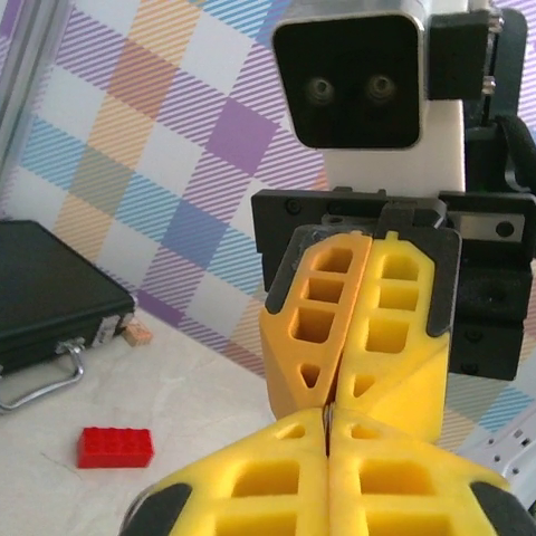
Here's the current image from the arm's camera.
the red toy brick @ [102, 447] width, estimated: 34 millimetres
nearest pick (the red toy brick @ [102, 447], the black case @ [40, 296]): the red toy brick
